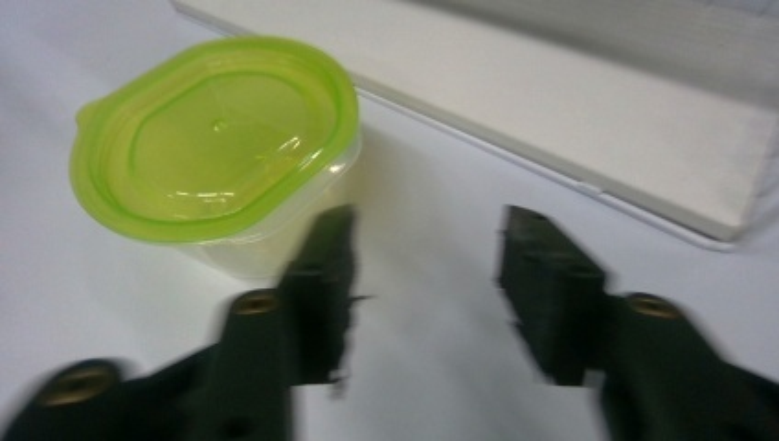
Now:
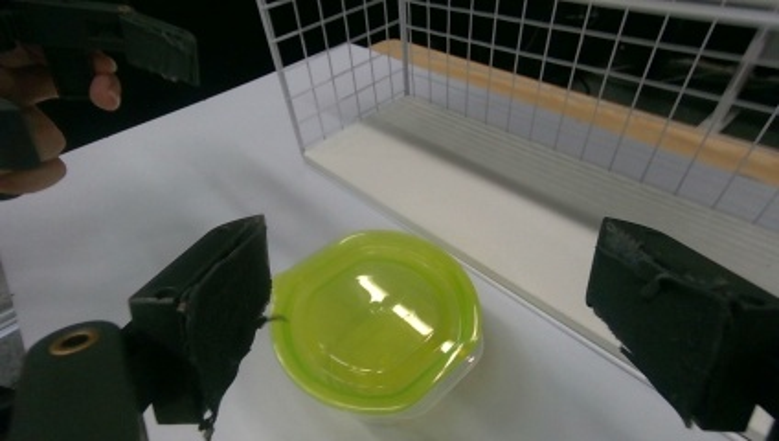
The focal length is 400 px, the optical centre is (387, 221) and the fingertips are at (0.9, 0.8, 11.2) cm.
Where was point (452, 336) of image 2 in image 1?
[320, 144]
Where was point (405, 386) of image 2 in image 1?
[246, 204]
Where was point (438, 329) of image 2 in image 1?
[301, 140]
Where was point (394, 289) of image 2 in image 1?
[248, 102]
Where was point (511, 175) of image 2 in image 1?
out of view
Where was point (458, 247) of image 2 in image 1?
[356, 71]
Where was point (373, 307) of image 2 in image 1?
[219, 124]
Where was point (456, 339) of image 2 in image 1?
[324, 146]
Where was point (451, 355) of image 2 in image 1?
[310, 160]
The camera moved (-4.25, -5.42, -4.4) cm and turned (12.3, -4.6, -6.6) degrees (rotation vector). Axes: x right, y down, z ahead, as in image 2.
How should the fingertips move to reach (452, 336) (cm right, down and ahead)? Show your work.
In image 1: (320, 144)
Lens distortion: small
With the camera's turn undone = (320, 144) rotated by (-12.3, 4.6, 6.6) degrees = (358, 226)
Disparity in y = 226 − 336 = -110 px
Pixels from centre = 226 − 221 = 5 px
Depth = (focal length × move down − pixels from centre × move ahead) / disparity = (400 × (-5.42) − 5 × (-4.4)) / (-110) = (-2168 − (-22)) / (-110) = -2146 / (-110) = 19.5 cm
Right of the camera = (x − centre x) × depth / focal length = (452 − 387) × 19.5 / 400 = 3.2 cm
Down from the camera = (y − centre y) × depth / focal length = (336 − 221) × 19.5 / 400 = 5.6 cm
From the fingertips = (right, down, depth) − fingertips = (3.2, 5.6, 19.5) − (0.9, 0.8, 11.2) = (2.3, 4.8, 8.3) cm
Between the fingers? no
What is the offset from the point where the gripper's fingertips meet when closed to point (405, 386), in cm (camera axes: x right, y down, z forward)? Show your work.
In image 1: (246, 204)
Lens distortion: small
With the camera's turn undone = (246, 204) rotated by (-12.3, 4.6, 6.6) degrees = (278, 276)
Disparity in x = 278 − 405 = -127 px
Pixels from centre = 278 − 387 = -109 px
Depth = (focal length × move right − pixels from centre × move ahead) / disparity = (400 × (-4.25) − (-109) × (-4.4)) / (-127) = (-1700 − 479.6) / (-127) = -2179.6 / (-127) = 17.2 cm
Right of the camera = (x − centre x) × depth / focal length = (405 − 387) × 17.2 / 400 = 0.8 cm
Down from the camera = (y − centre y) × depth / focal length = (386 − 221) × 17.2 / 400 = 7.1 cm
From the fingertips = (right, down, depth) − fingertips = (0.8, 7.1, 17.2) − (0.9, 0.8, 11.2) = (-0.1, 6.3, 6.0) cm
Between the fingers? no
